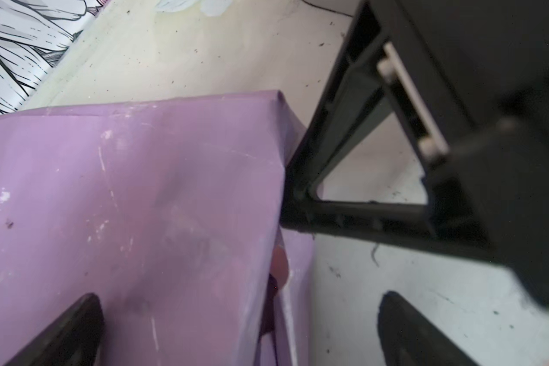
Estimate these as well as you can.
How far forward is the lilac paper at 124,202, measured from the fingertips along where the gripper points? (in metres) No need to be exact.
about 0.03 metres

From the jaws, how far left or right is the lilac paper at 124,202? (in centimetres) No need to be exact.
left: 5 centimetres

